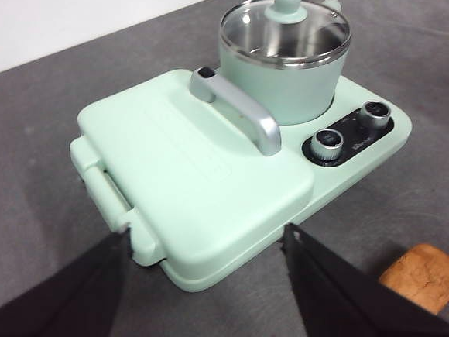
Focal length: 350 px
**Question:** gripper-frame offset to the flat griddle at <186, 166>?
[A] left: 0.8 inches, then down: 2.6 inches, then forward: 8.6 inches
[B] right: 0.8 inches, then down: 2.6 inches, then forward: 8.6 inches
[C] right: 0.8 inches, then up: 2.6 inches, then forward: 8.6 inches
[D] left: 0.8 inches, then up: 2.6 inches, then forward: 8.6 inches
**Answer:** A

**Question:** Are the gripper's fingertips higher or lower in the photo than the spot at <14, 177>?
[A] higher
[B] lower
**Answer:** B

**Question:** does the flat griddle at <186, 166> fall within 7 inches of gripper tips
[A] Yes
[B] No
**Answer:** B

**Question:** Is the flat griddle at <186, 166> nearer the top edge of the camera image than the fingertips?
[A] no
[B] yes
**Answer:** B

